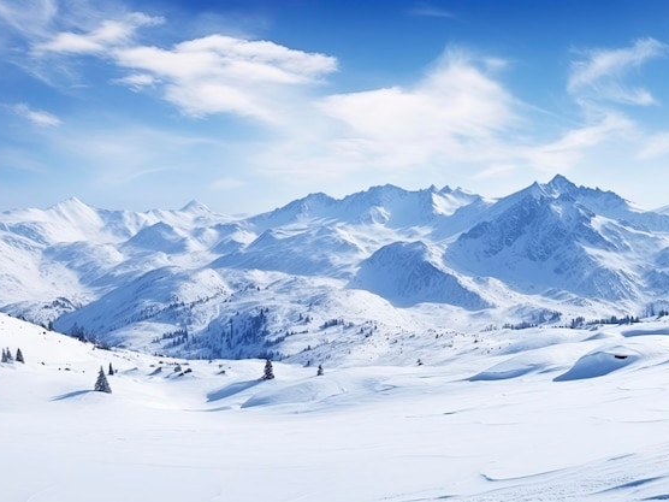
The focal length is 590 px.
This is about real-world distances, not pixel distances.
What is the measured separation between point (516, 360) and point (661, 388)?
31573 mm

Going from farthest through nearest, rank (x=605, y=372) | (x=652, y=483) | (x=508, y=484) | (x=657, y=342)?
(x=657, y=342) → (x=605, y=372) → (x=508, y=484) → (x=652, y=483)

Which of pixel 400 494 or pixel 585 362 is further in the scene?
pixel 585 362

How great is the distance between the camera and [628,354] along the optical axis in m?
45.3

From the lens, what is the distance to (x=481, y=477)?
1518 centimetres

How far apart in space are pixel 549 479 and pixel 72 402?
51.2 metres

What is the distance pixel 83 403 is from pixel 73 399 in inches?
173

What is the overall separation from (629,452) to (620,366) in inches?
1236

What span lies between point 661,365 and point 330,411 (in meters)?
22.2

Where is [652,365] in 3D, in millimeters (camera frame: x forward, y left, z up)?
(40273, -21737, -7817)

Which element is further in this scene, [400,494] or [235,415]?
[235,415]

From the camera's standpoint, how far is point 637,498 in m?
10.4

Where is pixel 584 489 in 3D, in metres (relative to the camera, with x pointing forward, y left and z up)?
(11.72, -4.97, -4.75)

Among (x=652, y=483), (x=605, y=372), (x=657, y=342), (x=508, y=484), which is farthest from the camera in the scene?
(x=657, y=342)

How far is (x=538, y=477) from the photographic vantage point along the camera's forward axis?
1395 cm

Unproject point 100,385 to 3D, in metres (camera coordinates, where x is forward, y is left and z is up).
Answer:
(60.64, 24.37, -14.04)

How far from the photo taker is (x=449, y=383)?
51534 millimetres

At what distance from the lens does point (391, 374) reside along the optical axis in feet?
222

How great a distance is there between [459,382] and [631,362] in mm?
13989

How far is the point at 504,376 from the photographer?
52191 millimetres

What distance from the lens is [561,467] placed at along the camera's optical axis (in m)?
14.8

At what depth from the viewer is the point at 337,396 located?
154ft

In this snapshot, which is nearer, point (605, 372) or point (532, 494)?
point (532, 494)
